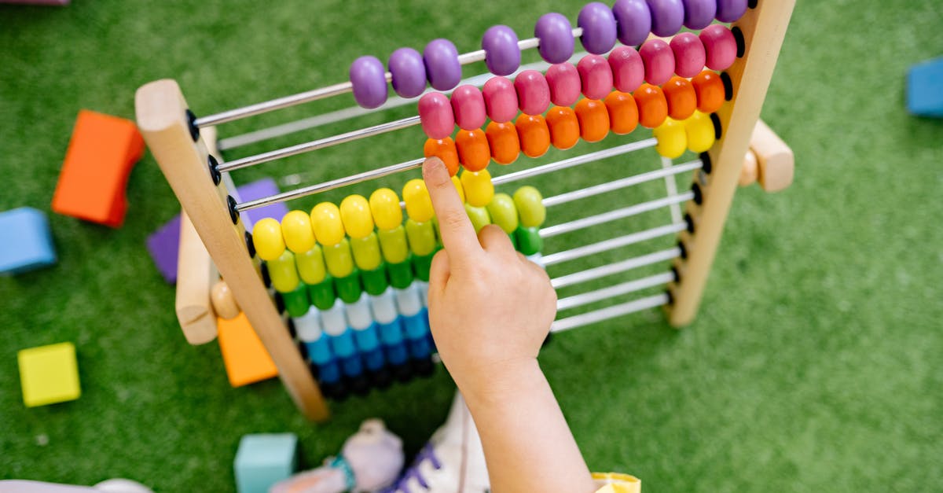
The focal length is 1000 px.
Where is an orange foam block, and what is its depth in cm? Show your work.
Position in the image: (98, 168)
Edge pixels: (84, 219), (112, 116)
Span in pixels = sqrt((112 - 84)**2 + (219 - 116)**2) = 107 px
Physical span ~ 6.9 cm
Distance from the camera = focal length * physical span / span in pixels = 1000 * 6.9 / 107 = 64.5 cm
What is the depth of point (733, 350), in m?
0.628
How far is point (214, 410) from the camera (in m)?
0.618
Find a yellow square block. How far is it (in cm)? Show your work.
Position in the image: (49, 374)
Edge pixels: (30, 406), (67, 343)
Span in pixels = sqrt((67 - 30)**2 + (406 - 343)**2) = 73 px
Physical span ~ 4.5 cm
Distance from the camera = focal length * physical span / span in pixels = 1000 * 4.5 / 73 = 61.6 cm
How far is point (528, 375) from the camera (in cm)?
43.2
